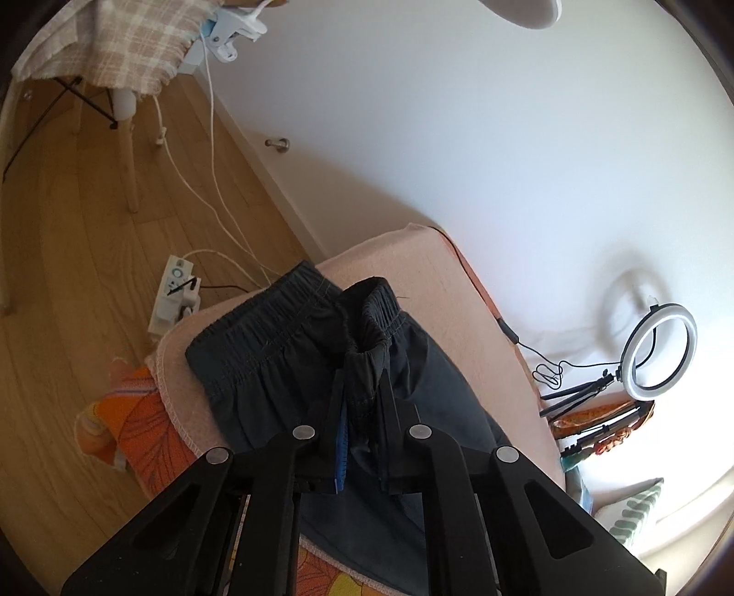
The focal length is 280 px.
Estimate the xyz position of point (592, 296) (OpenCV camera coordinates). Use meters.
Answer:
(0.544, -0.016, 0.494)

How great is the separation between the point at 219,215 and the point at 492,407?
0.70 meters

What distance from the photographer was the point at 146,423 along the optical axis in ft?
0.27

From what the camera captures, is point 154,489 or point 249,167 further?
point 249,167

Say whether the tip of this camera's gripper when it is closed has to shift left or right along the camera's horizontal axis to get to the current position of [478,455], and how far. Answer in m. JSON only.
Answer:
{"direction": "right", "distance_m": 0.033}

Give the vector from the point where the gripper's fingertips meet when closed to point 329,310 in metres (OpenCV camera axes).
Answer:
(-0.019, -0.030, 0.040)

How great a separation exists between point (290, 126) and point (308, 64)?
215 millimetres

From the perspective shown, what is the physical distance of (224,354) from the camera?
0.369 feet

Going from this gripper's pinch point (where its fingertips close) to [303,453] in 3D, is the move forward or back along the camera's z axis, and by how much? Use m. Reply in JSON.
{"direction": "back", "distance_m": 0.063}

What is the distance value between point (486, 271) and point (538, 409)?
351 mm

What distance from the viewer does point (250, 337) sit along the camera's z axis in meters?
0.12

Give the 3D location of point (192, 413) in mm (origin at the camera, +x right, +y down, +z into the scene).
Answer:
(-72, 47, 98)

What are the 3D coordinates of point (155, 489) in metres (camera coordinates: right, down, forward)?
(-0.081, 0.074, 0.069)

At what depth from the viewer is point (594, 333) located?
1.685ft

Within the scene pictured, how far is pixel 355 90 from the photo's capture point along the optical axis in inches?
22.81

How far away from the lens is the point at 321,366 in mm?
145

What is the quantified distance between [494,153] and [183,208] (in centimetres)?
72.0

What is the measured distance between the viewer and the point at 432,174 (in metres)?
0.58

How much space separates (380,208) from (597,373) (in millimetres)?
730

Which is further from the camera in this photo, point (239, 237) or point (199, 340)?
point (239, 237)

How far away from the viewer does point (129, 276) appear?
38.5cm

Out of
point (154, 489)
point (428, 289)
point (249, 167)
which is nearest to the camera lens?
point (154, 489)

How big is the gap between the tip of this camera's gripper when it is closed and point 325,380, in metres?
0.02

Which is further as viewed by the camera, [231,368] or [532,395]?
[532,395]

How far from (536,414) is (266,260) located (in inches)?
28.89

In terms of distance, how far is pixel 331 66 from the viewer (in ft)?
1.89

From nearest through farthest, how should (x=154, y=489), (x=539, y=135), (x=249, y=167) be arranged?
(x=154, y=489) < (x=539, y=135) < (x=249, y=167)
